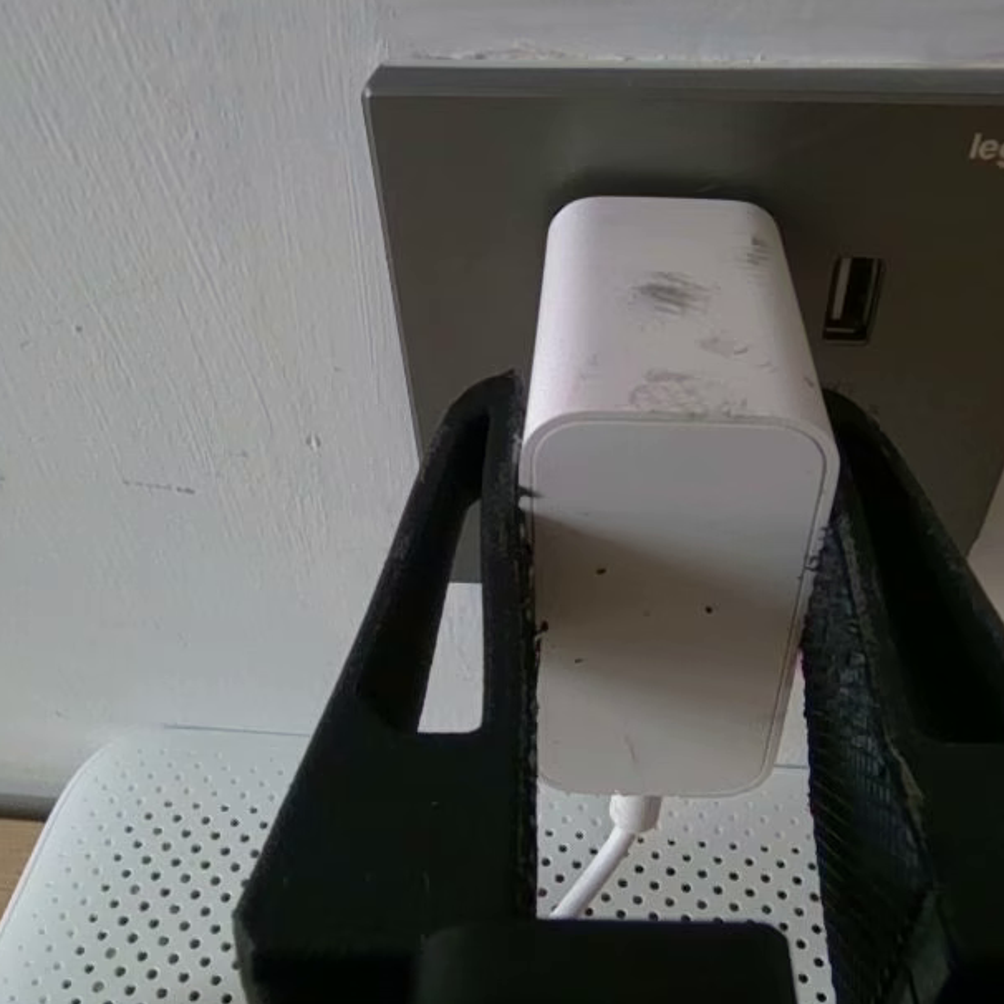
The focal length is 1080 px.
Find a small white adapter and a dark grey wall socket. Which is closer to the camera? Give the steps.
Small white adapter: at (675, 463), depth ~ 10.3 cm
Dark grey wall socket: at (926, 173), depth ~ 12.7 cm
Compare the depths: 10.3 < 12.7
Closer: small white adapter
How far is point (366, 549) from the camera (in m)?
0.20
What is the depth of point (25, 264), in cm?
16.2
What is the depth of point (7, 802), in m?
0.29
